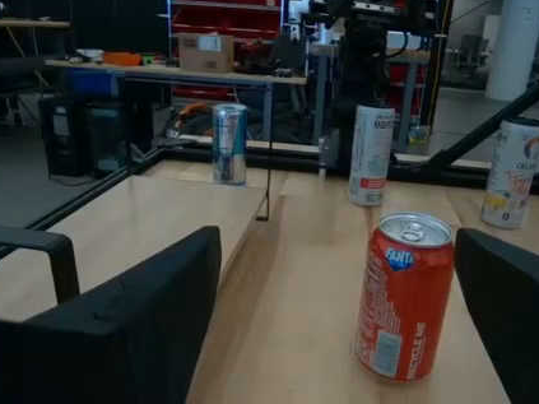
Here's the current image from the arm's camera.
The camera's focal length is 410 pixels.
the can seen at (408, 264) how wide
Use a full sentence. The can seen at (408, 264) has a width of 6.1 cm.
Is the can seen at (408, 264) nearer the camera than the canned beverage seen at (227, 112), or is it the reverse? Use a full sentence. Looking at the can seen at (408, 264) and the canned beverage seen at (227, 112), what sits nearer the lens is the can.
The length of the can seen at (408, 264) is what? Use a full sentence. The longest visible dimension of the can seen at (408, 264) is 13.0 cm.
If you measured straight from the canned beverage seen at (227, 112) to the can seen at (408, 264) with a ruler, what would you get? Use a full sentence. The actual distance between the canned beverage seen at (227, 112) and the can seen at (408, 264) is close to 42.8 cm.
